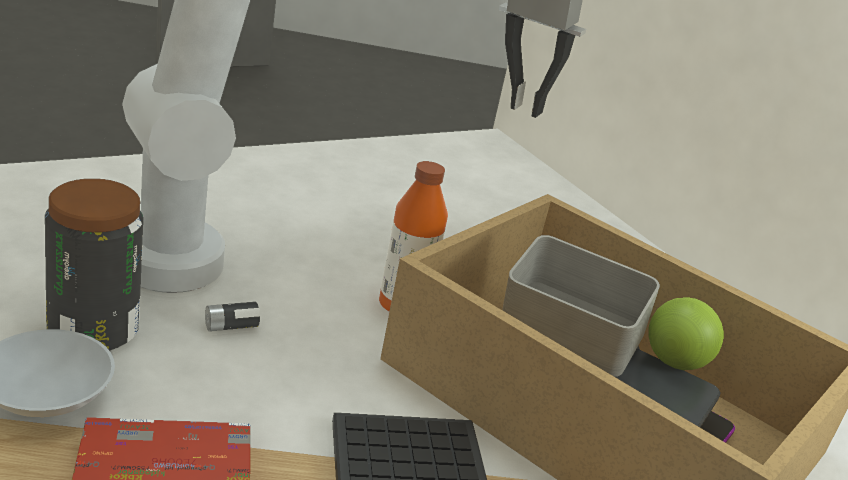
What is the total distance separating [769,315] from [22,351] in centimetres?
70.9

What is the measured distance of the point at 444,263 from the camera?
0.952m

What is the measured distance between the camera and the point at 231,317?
0.947 meters

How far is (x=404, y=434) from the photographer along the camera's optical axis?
84.6cm

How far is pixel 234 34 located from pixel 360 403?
1.221ft

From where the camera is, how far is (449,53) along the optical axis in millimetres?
3808

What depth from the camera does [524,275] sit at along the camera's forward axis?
3.170 feet

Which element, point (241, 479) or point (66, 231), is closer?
point (241, 479)

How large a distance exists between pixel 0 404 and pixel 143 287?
0.242m

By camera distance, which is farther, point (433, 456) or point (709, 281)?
point (709, 281)

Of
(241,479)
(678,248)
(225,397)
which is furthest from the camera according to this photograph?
(678,248)

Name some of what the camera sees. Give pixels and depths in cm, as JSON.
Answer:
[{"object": "bowl", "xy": [52, 372], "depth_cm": 85.0}, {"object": "battery", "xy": [232, 316], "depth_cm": 94.8}]

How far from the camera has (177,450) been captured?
769mm

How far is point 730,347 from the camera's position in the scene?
3.233 ft

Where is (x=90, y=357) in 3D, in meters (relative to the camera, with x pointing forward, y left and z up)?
(0.857, 0.300, -0.106)

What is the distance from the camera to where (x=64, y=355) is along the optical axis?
861mm

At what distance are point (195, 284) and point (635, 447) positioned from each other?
0.484 meters

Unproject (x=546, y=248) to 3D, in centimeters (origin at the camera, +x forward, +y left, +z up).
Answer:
(97.4, -12.5, -0.9)
